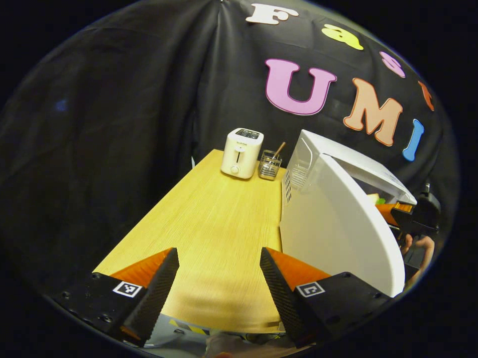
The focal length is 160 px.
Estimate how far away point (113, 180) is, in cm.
38.8
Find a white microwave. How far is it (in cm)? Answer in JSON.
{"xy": [350, 169], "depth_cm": 25.6}
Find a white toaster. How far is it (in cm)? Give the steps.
Location: (242, 152)
Endpoints: (224, 148), (257, 157)
Apparent size = sqrt((257 - 224)**2 + (157 - 148)**2) = 34 px
Real size ~ 12.1 cm
Depth = focal length * real size / apparent size = 160 * 12.1 / 34 = 56.9 cm
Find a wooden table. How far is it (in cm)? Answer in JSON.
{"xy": [210, 223], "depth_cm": 37.2}
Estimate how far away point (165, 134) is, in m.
0.592
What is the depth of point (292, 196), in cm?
38.3
